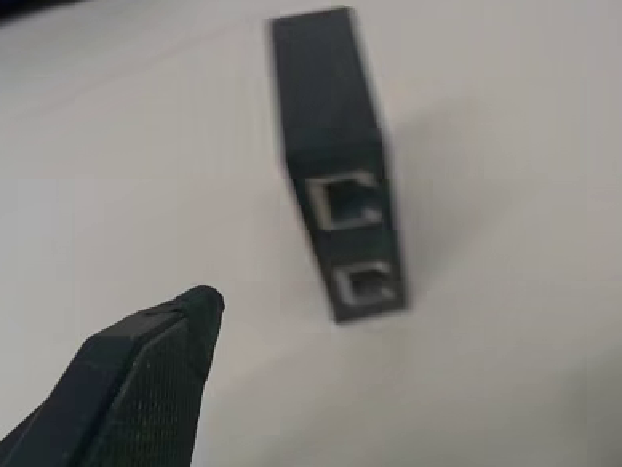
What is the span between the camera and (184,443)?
0.283 feet

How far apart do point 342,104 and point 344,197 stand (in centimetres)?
1.7

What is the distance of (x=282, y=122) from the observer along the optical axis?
11.8 centimetres

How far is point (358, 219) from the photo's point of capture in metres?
0.124

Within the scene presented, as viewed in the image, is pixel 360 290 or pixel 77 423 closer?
pixel 77 423

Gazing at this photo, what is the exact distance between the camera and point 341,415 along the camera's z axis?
0.413 feet

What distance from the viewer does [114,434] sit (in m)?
0.066

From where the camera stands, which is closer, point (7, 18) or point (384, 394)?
point (384, 394)

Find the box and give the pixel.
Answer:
(339, 184)

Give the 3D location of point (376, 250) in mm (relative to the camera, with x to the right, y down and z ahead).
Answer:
(14, 4, 130)

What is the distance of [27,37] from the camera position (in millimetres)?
275

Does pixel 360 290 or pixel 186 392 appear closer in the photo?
pixel 186 392

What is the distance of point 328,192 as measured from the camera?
0.119 metres

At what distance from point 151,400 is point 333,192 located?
2.22 inches

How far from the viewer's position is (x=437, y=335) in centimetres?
14.0

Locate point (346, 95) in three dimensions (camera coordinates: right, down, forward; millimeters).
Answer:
(7, -26, 121)
